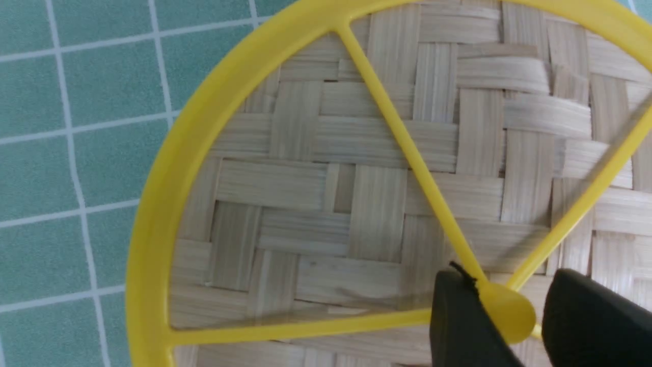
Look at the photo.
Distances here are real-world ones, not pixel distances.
Prompt: How much distance lies between point (59,137) and point (522,350), point to point? Reply in plain English.
Response: They're about 8.6in apart.

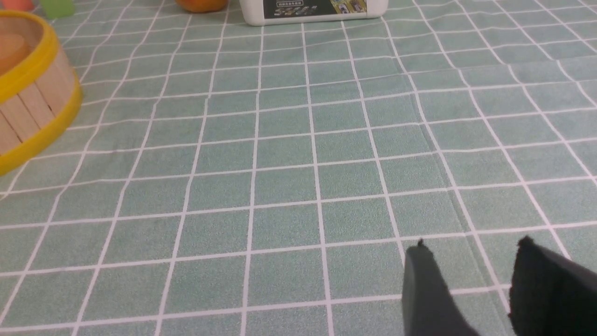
Prompt: How much distance lies between point (260,233) and point (361,193), point to point? Reply in plain English.
Response: They're about 2.9in apart.

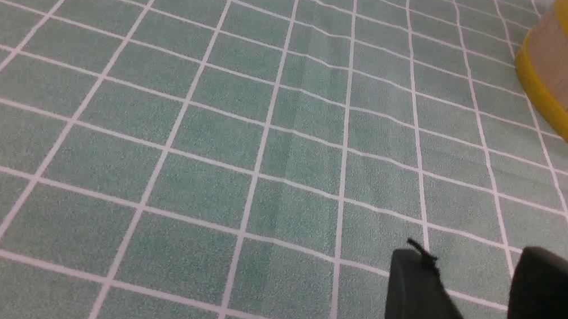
Prompt: How much distance lies between point (448,219) and point (534,137), point to point? Reply in plain English.
Response: They're about 4.9in apart.

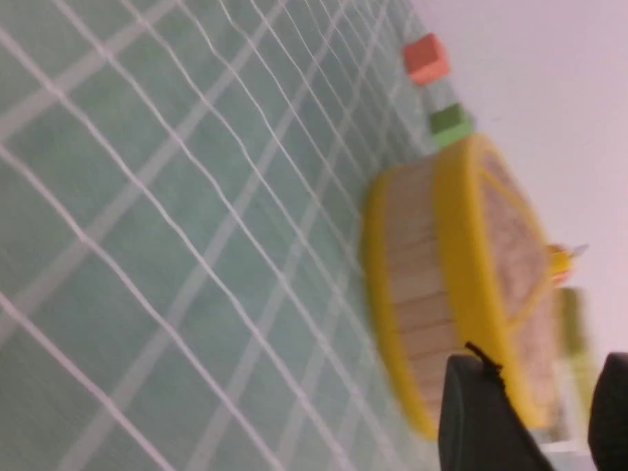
Prompt: How much distance lies between point (431,189) and point (126,420), point to point? Reply in plain English.
Response: They're about 10.3in apart.

